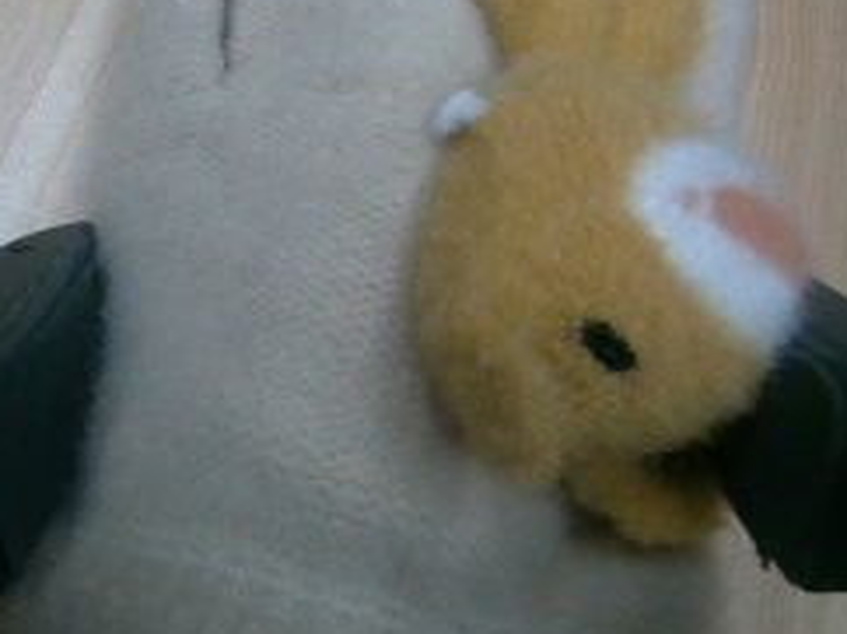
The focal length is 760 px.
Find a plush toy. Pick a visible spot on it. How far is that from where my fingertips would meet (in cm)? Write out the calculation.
Where the fingertips would meet: at (356, 254), depth ≈ 10.8 cm
Plush toy: at (607, 267), depth ≈ 6.0 cm
Forward = object depth − fingertip depth = 6.0 − 10.8 = -4.8 cm
Right of the fingertips ≈ 1.8 cm
Down from the fingertips ≈ 0.3 cm
Straight-line distance = √(forward² + right² + down²) = √((-4.8)² + 1.8² + 0.3²) = 5.1 cm
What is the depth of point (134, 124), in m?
0.091
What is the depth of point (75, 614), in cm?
7.5
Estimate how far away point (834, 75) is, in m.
0.130
